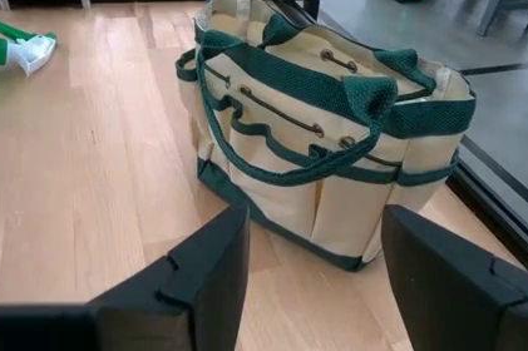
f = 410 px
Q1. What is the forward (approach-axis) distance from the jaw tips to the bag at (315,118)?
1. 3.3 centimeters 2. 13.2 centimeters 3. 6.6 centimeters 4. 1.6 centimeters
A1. 2.

